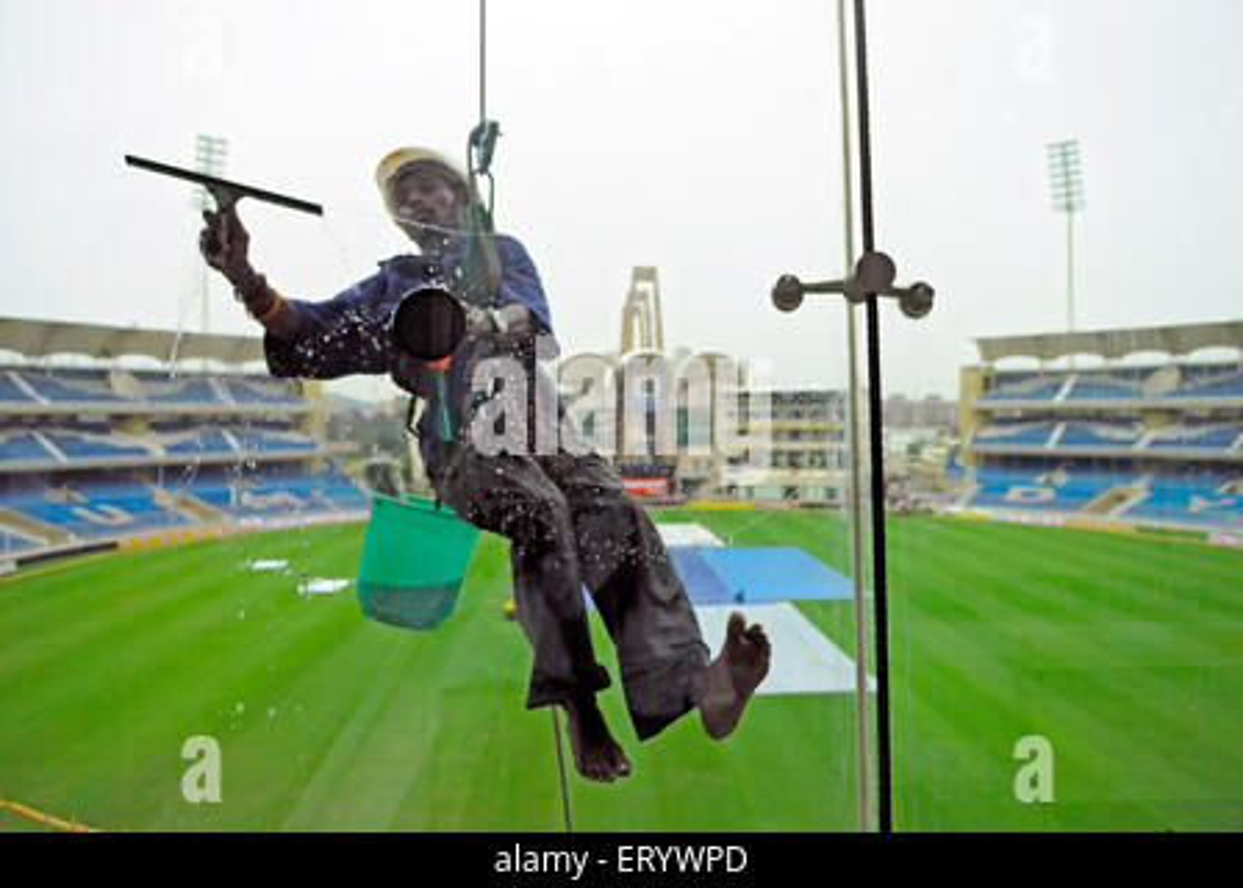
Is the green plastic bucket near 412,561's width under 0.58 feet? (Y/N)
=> N
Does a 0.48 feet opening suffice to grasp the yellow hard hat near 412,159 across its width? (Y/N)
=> N
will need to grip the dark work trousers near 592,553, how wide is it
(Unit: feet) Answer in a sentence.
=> Edge to edge, the dark work trousers near 592,553 spans 1.2 feet.
